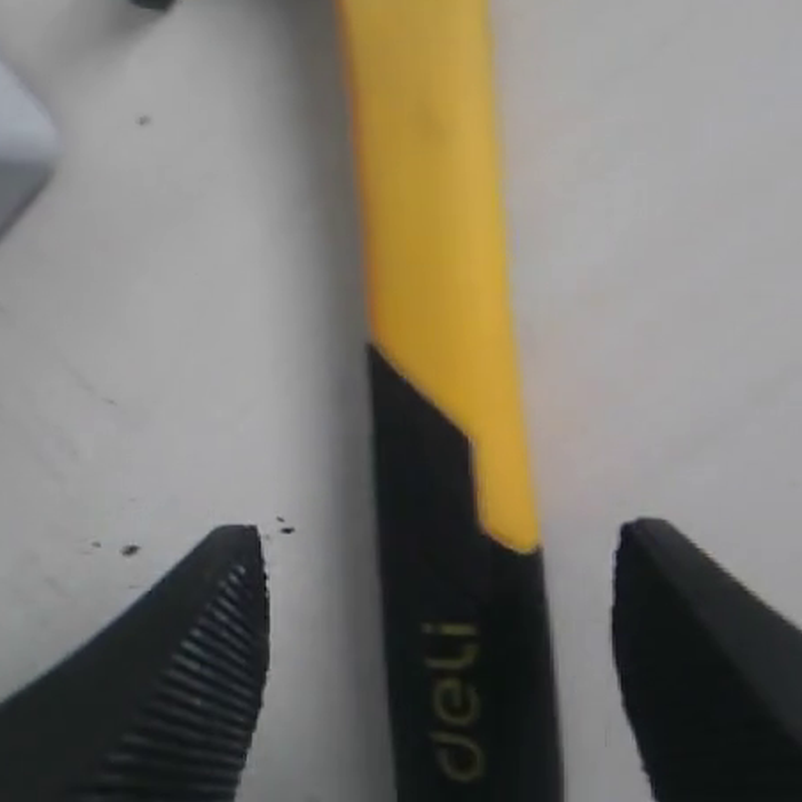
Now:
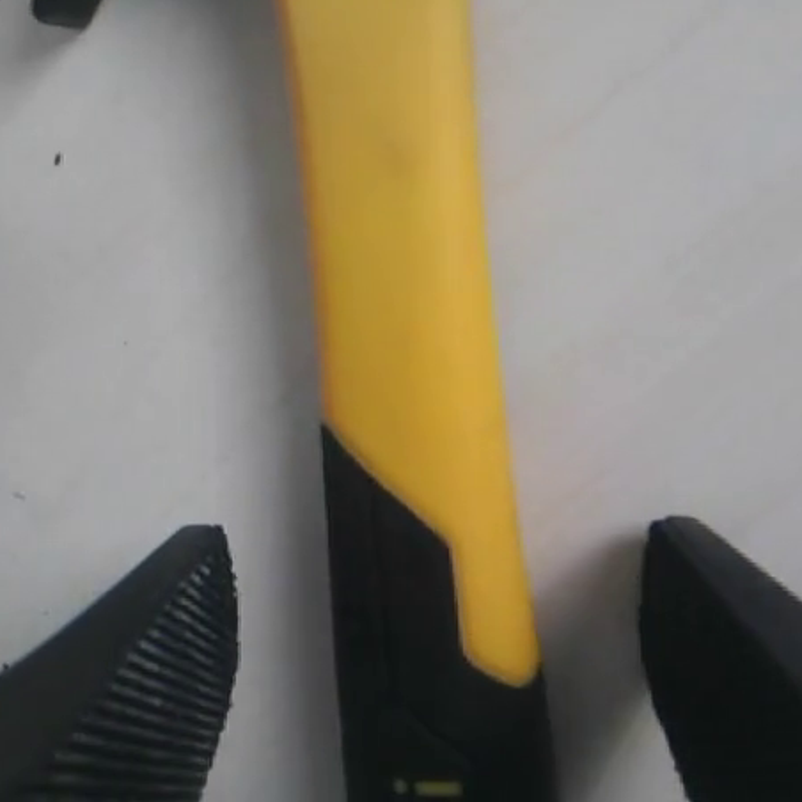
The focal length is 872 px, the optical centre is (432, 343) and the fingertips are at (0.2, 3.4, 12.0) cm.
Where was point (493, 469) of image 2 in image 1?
[505, 384]
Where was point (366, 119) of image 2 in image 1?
[405, 95]
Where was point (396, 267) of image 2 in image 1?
[430, 215]
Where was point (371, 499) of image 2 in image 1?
[410, 404]
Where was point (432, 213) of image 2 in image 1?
[458, 172]
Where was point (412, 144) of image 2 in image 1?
[442, 116]
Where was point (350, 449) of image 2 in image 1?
[391, 362]
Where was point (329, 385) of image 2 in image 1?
[374, 311]
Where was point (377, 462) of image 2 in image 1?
[413, 372]
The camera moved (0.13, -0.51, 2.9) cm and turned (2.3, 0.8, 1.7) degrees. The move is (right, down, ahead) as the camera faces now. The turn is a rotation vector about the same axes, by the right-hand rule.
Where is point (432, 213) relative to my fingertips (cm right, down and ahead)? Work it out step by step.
Same point in image 1: (458, 172)
Lens distortion: small
Corrected for the turn = (458, 172) rotated by (-2.3, -0.8, -1.7) degrees = (441, 208)
Disparity in x = 441 - 432 = 9 px, too small to triangulate
Depth by eye ≈ 11.0 cm
Right of the camera = (x - centre x) × depth / focal length = (432 - 432) × 11.0 / 872 = 0.0 cm
Down from the camera = (y - centre y) × depth / focal length = (213 - 343) × 11.0 / 872 = -1.6 cm
From the fingertips = (right, down, depth) - fingertips = (0.0, -1.6, 11.0) - (0.2, 3.4, 12.0) = (-0.2, -5.0, -1.0) cm
Would closing now pinch that exact spot? no
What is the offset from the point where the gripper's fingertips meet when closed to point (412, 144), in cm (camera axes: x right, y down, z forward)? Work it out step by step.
Same point in image 1: (442, 116)
Lens distortion: small
Corrected for the turn = (442, 116) rotated by (-2.3, -0.8, -1.7) degrees = (424, 153)
Disparity in x = 424 - 412 = 12 px
Pixels from centre = 424 - 432 = -8 px
Depth = (focal length × move right - pixels from centre × move ahead) / disparity = (872 × 0.13 - (-8) × 2.9) / 12 = (113.36 - (-23.2)) / 12 = 136.56 / 12 = 11.4 cm
Right of the camera = (x - centre x) × depth / focal length = (412 - 432) × 11.4 / 872 = -0.3 cm
Down from the camera = (y - centre y) × depth / focal length = (144 - 343) × 11.4 / 872 = -2.6 cm
From the fingertips = (right, down, depth) - fingertips = (-0.3, -2.6, 11.4) - (0.2, 3.4, 12.0) = (-0.5, -6.0, -0.6) cm
Would closing now pinch that exact spot? no
